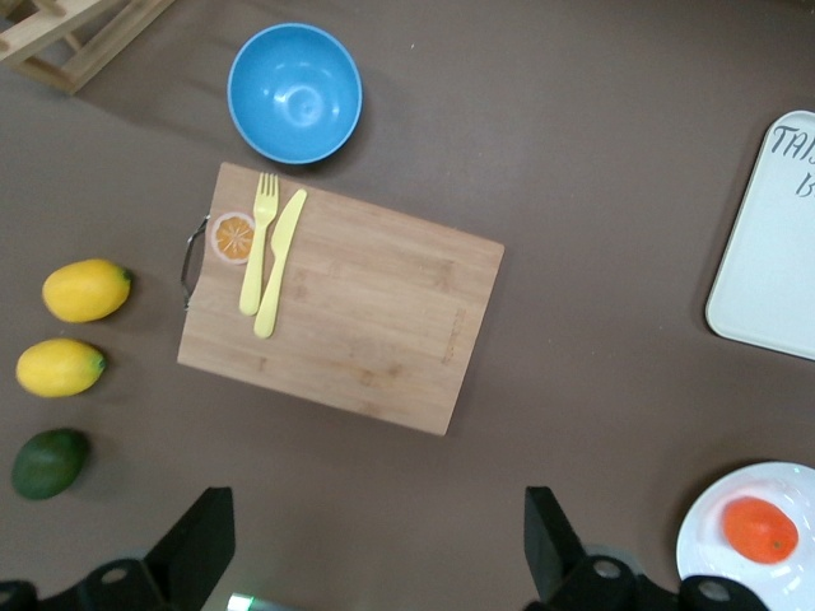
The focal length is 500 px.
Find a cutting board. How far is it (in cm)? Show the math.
Position in the image: (386, 292)
Edge pixels: (203, 262), (474, 342)
Apparent size = sqrt((474 - 203)^2 + (342 - 262)^2) = 283 px
True size ≈ 32.6 cm
Depth = focal length * true size / apparent size = 500 * 32.6 / 283 = 57.6 cm
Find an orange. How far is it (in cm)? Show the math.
Position in the image: (759, 531)
Edge pixels: (737, 551), (778, 509)
Apparent size = sqrt((778 - 737)^2 + (551 - 509)^2) = 59 px
True size ≈ 7.0 cm
Depth = focal length * true size / apparent size = 500 * 7.0 / 59 = 59.3 cm
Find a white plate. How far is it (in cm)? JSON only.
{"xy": [785, 484], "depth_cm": 61.1}
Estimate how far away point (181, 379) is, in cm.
59.2
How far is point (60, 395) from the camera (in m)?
0.551
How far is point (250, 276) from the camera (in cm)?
56.0
